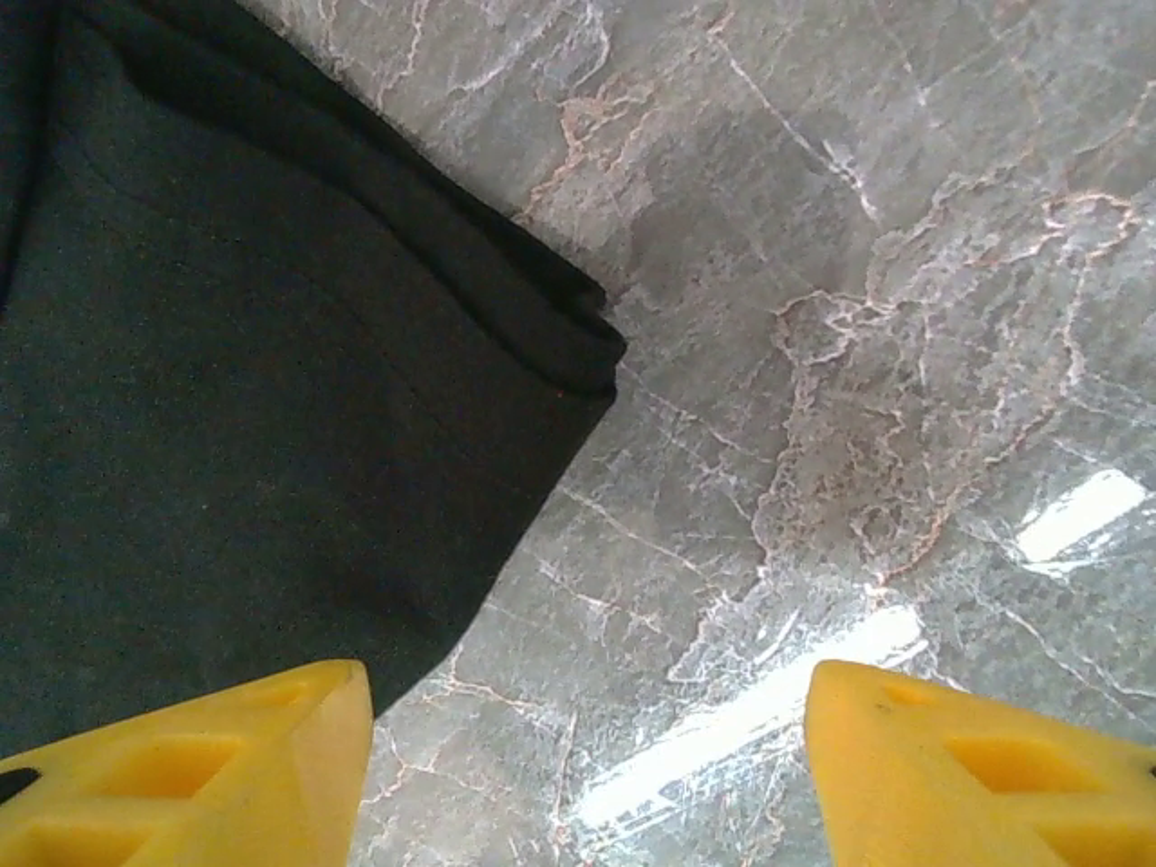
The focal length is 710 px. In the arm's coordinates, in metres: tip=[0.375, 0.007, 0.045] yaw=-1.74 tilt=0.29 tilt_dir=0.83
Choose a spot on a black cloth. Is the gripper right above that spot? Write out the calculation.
Black cloth: pixel (302, 383)
Where the gripper would land: (630, 585)
Error right in the image ≈ -0.054 m
Error up in the image ≈ 0.033 m
Image right, in the arm's axes = (cos(yaw), sin(yaw)) = (cos(-1.74), sin(-1.74)) = (-0.168, -0.986)
Image up, in the arm's axes = (-sin(yaw), cos(yaw)) = (0.986, -0.168)
Move = error right * image right + error up * image up = -0.054 * (-0.168, -0.986) + 0.033 * (0.986, -0.168) = (0.042, 0.048) m
Target = tip + move = (0.375, 0.007) + (0.042, 0.048) = (0.417, 0.055) m
Distance to move = sqrt(0.042^2 + 0.048^2) = 0.064 m
Lined up (within 0.02 m)? 0.064 >= 0.02, so no
